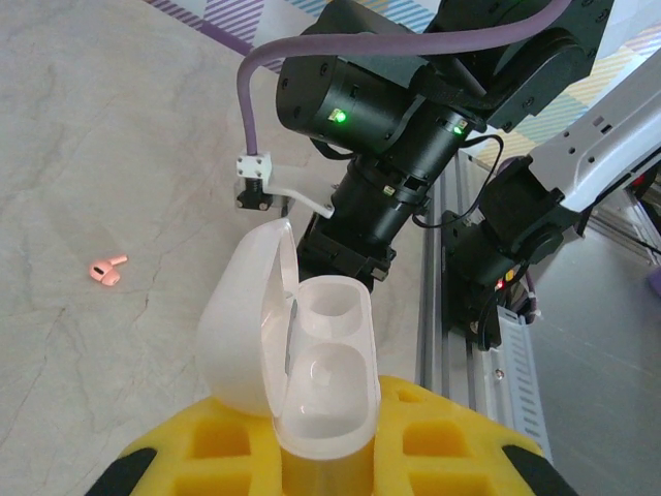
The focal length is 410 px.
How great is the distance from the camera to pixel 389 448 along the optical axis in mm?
61

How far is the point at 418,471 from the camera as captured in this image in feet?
0.182

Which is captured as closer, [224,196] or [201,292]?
[201,292]

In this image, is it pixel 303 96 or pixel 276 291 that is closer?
pixel 276 291

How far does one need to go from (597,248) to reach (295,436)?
80.3 centimetres

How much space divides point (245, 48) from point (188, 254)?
0.485m

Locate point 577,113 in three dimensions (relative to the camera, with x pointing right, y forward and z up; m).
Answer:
(0.412, 0.653, 0.222)

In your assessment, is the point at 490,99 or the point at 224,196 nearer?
the point at 490,99

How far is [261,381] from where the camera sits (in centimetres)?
6.4

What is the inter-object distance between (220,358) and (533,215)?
1.273ft

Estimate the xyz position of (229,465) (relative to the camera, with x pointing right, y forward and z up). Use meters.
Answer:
(-0.013, 0.057, -0.031)

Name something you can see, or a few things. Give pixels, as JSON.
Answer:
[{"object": "purple cable", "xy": [413, 43]}]

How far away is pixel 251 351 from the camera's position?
6.4cm

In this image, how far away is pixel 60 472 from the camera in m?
0.223

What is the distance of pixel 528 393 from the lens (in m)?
0.414

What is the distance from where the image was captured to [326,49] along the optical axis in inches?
6.77

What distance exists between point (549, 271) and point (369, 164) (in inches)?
17.49

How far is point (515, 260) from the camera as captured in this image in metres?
0.436
